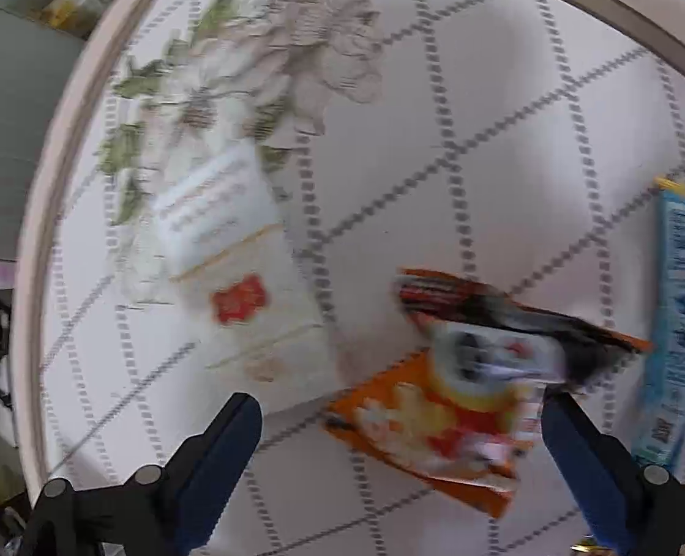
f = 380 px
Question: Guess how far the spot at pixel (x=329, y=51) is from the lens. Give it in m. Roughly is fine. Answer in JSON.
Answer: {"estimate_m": 0.13}

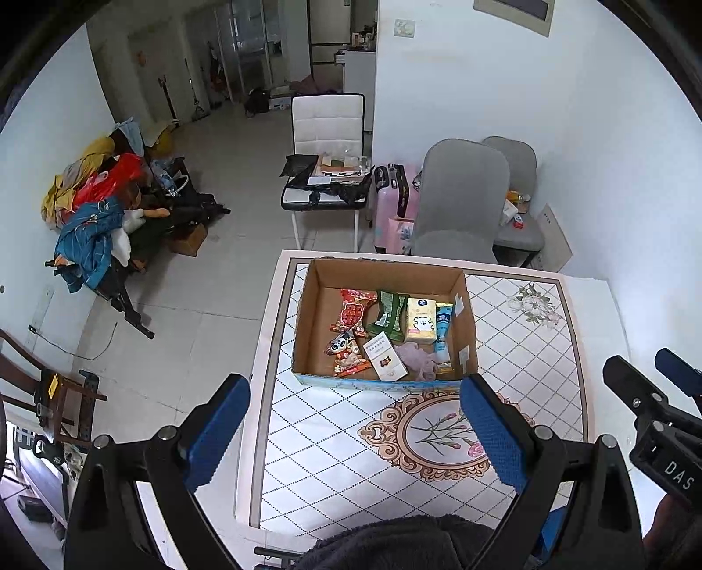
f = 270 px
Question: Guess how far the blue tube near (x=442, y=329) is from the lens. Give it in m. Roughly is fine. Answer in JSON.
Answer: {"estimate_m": 0.56}

